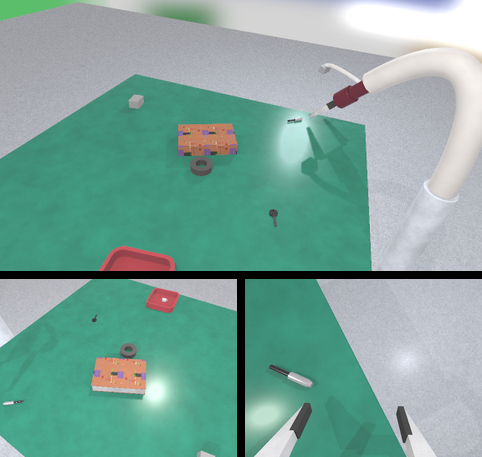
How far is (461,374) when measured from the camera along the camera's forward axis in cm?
112.8

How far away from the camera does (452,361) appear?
1.146 m

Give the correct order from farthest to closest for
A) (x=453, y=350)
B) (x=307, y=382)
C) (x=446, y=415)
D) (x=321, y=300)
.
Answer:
(x=453, y=350)
(x=446, y=415)
(x=321, y=300)
(x=307, y=382)

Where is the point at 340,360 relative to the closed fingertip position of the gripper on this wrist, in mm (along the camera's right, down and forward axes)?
(-21, -56, 36)

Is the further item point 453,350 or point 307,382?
point 453,350

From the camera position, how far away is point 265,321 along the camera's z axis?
18.6 centimetres

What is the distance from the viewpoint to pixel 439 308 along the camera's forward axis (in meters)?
1.235

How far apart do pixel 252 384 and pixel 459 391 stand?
4.488 feet

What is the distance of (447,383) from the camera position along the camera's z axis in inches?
43.65

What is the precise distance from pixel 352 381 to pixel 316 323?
0.327ft

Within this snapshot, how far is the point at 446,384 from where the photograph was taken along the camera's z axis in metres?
1.107

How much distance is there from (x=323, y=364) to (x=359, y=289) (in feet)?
4.286

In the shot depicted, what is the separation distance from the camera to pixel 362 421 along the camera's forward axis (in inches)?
6.54

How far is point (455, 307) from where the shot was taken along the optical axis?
1.242m

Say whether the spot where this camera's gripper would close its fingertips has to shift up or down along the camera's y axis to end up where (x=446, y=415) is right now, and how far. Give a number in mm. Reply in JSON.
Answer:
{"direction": "down", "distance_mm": 354}

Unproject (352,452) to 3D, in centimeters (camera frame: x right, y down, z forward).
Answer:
(-1.4, 10.7, 15.9)

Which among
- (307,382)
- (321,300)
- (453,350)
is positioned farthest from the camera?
(453,350)

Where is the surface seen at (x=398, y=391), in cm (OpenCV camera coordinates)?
(30.0, 20.5, 108.2)

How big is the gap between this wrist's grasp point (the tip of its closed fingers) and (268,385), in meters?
0.121

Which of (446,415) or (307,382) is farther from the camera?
(446,415)

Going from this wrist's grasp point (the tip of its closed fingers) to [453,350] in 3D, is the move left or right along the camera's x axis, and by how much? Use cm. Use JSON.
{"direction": "right", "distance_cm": 84.5}

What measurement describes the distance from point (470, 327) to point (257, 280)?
62.27 inches

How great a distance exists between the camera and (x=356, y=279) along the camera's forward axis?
1.259 m

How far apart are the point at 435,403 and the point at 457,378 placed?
0.305 metres

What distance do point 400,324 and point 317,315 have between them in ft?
3.724

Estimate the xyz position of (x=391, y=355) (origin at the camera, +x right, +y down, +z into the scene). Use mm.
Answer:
(255, -112, 1136)
